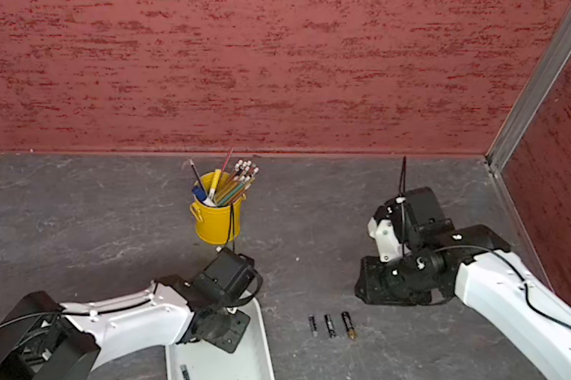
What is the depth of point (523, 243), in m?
1.146
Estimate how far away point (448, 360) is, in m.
0.930
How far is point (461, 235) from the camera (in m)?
0.623
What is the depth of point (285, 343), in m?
0.954
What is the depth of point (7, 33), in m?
1.029
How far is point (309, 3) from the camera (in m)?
0.977
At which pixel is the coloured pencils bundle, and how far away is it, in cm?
(226, 186), 100.6 cm
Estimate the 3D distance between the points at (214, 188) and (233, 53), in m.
0.268
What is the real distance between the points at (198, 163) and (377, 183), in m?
0.401
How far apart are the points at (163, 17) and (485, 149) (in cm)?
80.5
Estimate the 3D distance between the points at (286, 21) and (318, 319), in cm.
55.1
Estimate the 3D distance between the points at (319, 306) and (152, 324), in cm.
46.6
